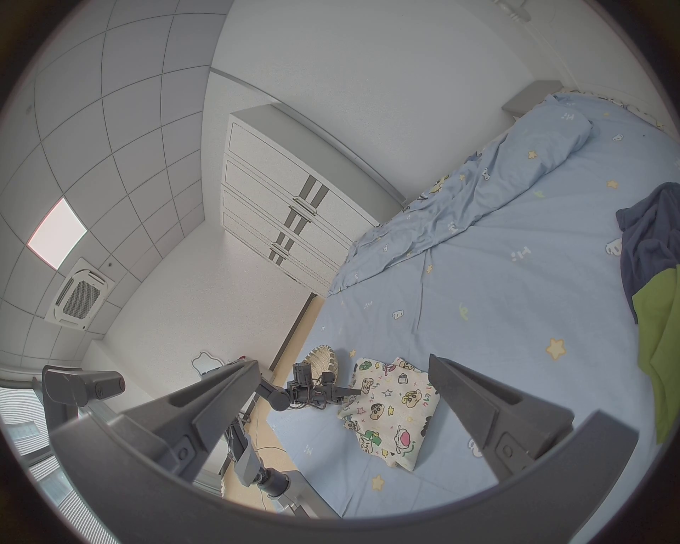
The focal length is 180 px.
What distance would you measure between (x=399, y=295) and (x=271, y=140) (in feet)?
4.530

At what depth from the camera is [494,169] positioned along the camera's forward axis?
465 millimetres

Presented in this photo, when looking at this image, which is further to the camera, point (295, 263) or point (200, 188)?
point (200, 188)

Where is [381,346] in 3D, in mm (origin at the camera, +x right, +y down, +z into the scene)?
(139, 243, 574)

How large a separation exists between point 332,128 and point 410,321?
1.666 metres

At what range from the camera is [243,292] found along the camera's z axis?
11.163 ft

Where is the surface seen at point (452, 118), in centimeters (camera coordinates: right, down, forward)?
(84.3, -114.9, 96.7)

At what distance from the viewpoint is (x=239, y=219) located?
6.650 feet

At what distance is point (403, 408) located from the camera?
312 millimetres

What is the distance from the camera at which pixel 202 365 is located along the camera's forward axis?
8.351 ft

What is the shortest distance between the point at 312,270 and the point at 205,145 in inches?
92.20

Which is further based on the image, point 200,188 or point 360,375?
point 200,188

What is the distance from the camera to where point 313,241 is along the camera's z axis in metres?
1.844

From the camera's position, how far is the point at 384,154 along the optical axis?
4.609 feet

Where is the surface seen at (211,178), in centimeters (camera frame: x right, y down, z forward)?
(-202.5, -150.4, 234.7)

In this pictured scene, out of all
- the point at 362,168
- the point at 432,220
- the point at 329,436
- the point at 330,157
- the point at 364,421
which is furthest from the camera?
the point at 362,168

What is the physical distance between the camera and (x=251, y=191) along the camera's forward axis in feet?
5.248

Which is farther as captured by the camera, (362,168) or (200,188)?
(200,188)

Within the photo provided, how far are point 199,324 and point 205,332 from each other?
0.178 m

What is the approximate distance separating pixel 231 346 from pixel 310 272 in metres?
2.230

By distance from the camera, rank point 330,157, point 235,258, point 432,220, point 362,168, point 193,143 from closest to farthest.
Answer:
1. point 432,220
2. point 330,157
3. point 362,168
4. point 193,143
5. point 235,258

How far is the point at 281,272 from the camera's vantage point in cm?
386.8

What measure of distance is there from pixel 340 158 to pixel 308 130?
41.5 centimetres
